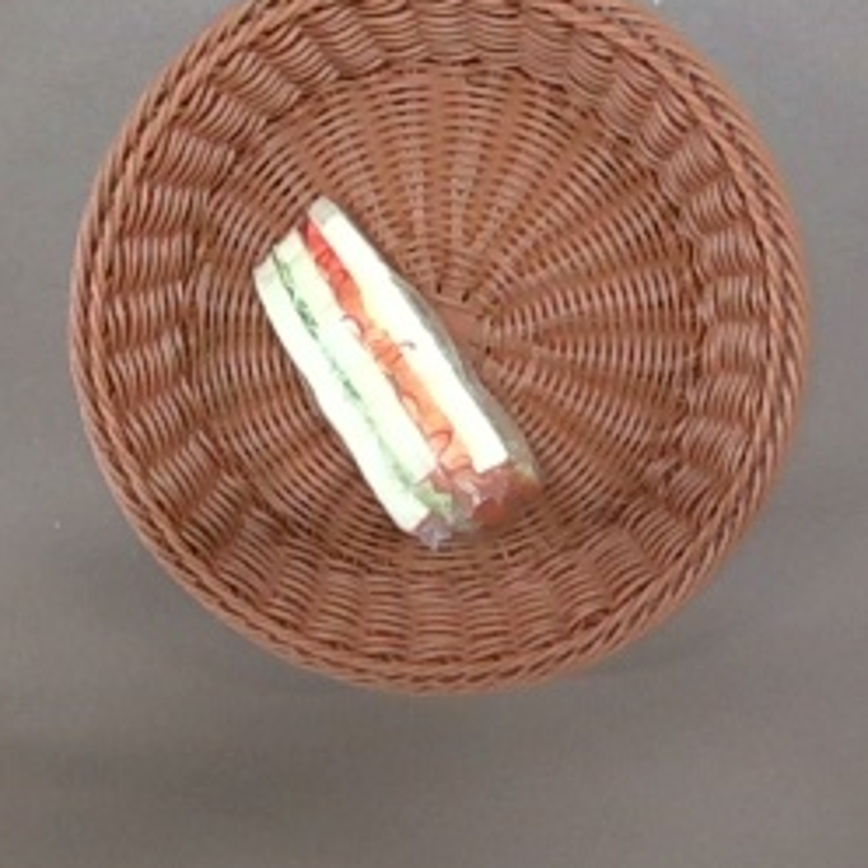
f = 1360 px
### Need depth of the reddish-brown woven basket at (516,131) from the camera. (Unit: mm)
554

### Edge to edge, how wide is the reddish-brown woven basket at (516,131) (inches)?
11.3

